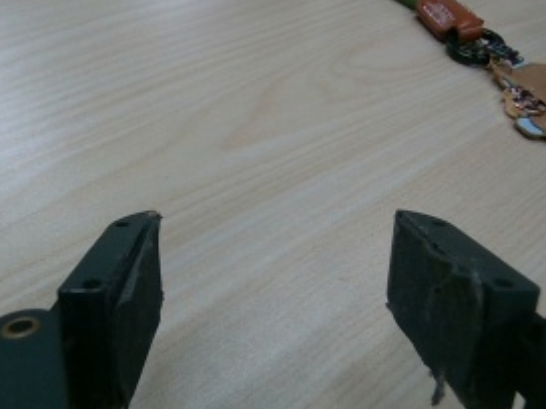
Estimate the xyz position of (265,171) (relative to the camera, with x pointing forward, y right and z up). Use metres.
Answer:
(0.163, -0.003, 0.012)

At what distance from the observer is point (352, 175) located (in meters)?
0.17

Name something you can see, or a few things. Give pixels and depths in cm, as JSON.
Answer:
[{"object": "keychain", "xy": [500, 55], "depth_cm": 22.0}]

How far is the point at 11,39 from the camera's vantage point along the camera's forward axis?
20.7 cm

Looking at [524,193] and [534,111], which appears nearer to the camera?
[524,193]

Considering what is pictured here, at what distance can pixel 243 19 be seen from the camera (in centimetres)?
24.0

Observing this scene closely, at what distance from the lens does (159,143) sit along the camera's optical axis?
0.17m

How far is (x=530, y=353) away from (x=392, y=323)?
0.06m

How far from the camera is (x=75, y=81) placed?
189 millimetres

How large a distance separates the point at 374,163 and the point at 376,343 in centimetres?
7.5

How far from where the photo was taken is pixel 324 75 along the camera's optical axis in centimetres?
21.0

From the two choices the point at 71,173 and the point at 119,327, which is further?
the point at 71,173

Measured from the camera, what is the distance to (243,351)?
0.384ft

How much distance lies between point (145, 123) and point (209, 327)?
94mm

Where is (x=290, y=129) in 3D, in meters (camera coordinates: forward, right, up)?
(0.181, 0.007, 0.031)

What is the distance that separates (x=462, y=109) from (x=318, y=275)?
116 mm

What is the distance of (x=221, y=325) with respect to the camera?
0.12 metres

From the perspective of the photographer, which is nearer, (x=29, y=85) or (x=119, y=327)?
(x=119, y=327)
